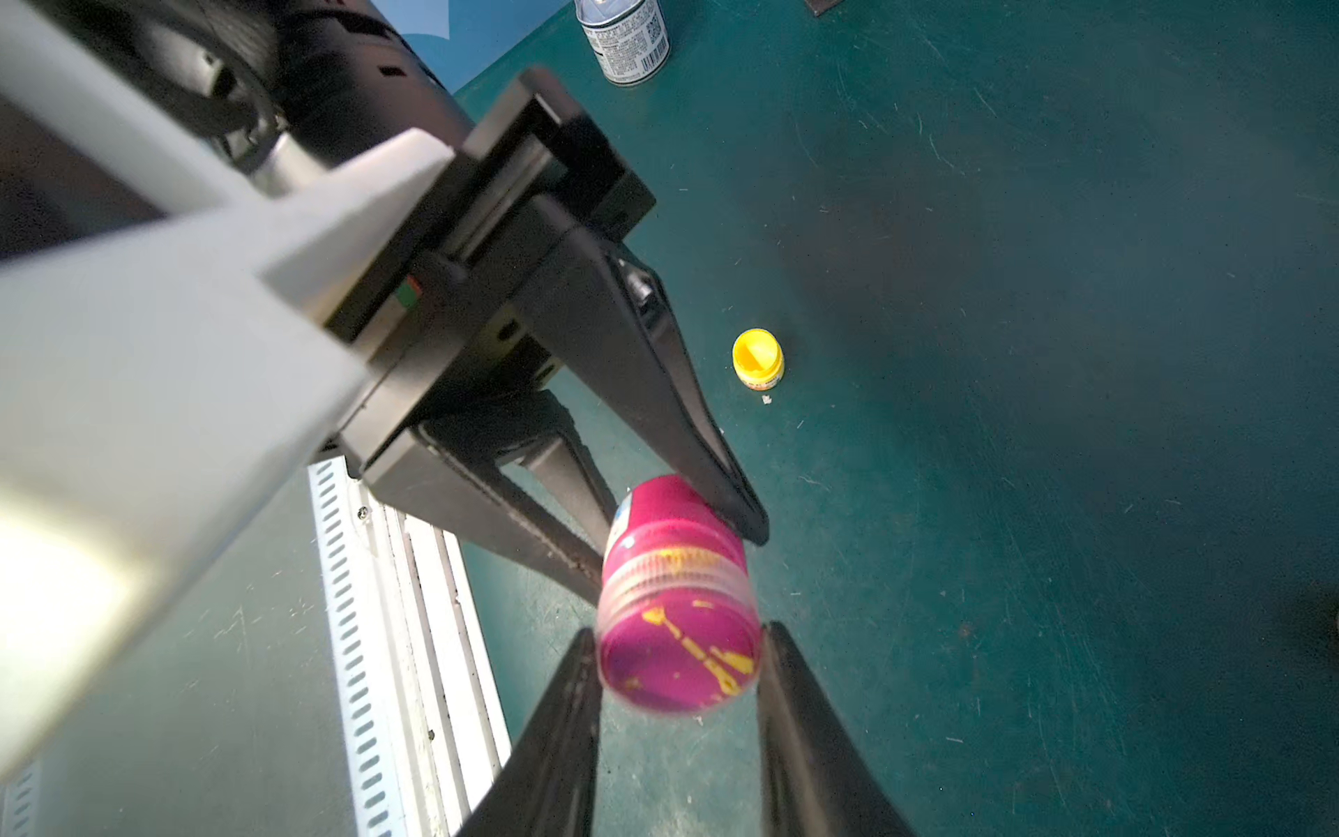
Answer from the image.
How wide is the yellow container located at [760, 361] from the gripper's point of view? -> That'd be about 3.3 centimeters.
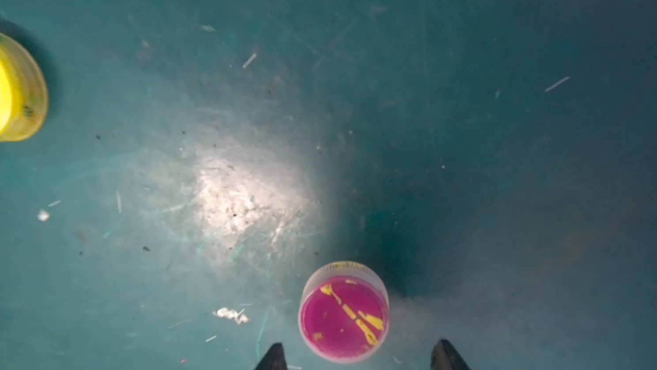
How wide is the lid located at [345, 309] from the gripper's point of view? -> That'd be about 2.6 centimeters.
